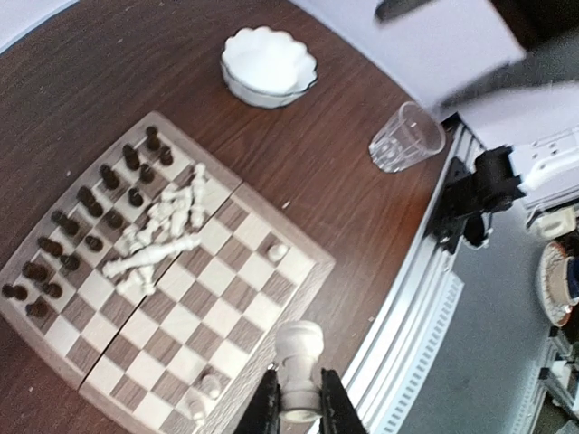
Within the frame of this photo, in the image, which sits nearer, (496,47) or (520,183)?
(520,183)

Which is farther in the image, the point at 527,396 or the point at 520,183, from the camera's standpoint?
the point at 527,396

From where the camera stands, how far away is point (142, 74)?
1.144 feet

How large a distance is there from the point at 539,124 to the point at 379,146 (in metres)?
0.393

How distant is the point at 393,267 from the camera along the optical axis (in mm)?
413

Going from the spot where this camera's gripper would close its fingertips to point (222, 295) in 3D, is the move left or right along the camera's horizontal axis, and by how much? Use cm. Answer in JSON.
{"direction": "left", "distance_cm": 7.8}

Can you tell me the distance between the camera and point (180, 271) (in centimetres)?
28.7

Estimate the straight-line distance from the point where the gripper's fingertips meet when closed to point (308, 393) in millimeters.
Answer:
13

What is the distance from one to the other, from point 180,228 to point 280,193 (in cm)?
13.7

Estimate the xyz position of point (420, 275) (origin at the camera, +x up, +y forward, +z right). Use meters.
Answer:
(-0.073, 0.424, 0.182)

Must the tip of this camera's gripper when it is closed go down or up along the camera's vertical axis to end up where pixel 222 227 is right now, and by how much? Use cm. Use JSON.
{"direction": "up", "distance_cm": 5.2}

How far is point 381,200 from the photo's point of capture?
43.5 centimetres

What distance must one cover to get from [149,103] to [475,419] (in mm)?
708

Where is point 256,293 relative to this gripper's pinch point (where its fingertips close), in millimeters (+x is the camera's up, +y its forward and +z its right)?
(-17, 218, -44)

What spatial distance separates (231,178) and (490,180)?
0.348 metres

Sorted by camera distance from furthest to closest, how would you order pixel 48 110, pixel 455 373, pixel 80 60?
pixel 455 373
pixel 80 60
pixel 48 110

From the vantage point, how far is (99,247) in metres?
0.259

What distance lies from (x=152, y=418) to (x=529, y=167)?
534mm

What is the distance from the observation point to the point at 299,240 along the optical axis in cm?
34.4

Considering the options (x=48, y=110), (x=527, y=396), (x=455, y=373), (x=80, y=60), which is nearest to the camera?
(x=48, y=110)

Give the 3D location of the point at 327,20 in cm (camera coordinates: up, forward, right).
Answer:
(41.8, 52.3, 6.1)

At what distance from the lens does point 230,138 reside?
372 millimetres

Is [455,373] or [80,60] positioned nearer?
[80,60]

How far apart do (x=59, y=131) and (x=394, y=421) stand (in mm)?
585

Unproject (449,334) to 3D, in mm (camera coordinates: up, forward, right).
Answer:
(-168, 416, 236)

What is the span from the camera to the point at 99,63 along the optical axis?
1.078 ft

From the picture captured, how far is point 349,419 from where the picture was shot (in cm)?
6.4
